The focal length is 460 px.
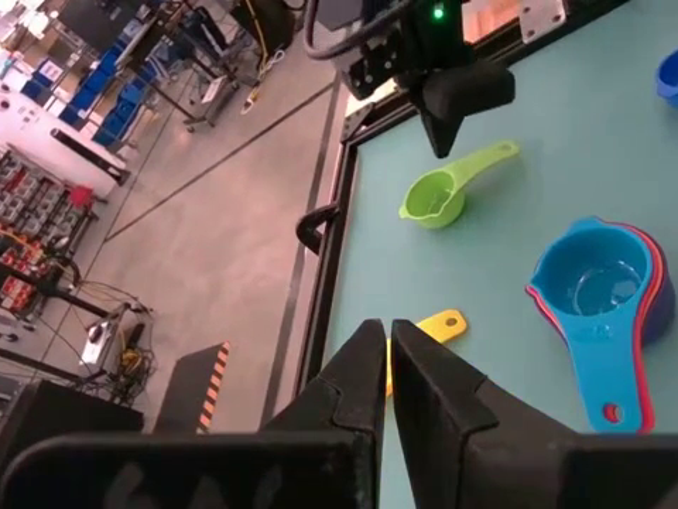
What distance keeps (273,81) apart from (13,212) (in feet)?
11.401

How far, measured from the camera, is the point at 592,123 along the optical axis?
0.436m

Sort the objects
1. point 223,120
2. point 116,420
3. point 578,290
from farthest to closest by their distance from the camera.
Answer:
point 223,120 > point 116,420 > point 578,290

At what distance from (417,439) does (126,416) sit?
282.2 centimetres

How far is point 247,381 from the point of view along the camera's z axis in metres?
2.178

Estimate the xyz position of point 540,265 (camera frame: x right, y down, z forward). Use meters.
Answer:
(0.146, 0.008, 0.329)

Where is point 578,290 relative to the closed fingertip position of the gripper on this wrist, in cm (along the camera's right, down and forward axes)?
(16.6, 0.7, 22.6)

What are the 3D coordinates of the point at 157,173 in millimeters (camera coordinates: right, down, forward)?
(-2125, -951, 5389)

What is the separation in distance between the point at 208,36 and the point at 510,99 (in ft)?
17.122

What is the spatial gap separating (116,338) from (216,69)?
3.123m

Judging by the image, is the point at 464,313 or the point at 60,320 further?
the point at 60,320

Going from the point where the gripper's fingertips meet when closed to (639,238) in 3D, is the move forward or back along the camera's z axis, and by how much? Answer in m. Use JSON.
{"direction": "forward", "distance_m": 0.180}

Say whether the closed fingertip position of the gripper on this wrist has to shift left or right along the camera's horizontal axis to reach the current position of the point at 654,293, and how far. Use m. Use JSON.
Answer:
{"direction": "right", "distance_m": 0.178}

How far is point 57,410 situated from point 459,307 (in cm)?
246.4

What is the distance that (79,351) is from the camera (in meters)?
3.455

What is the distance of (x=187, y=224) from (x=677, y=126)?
3811 millimetres

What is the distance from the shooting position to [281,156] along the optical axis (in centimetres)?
328.9

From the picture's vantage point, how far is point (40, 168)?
5.425 meters

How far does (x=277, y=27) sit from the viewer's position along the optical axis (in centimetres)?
455.3

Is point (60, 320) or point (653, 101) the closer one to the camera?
point (653, 101)

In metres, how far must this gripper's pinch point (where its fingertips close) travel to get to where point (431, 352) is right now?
0.026

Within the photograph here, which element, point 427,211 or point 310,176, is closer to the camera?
point 427,211

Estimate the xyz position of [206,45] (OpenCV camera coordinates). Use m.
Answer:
(-1.390, -2.195, 4.838)

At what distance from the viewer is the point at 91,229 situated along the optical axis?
5998 millimetres

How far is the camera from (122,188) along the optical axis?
19.646 feet

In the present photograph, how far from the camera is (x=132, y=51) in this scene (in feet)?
14.887

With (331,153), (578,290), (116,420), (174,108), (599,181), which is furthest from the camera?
(174,108)
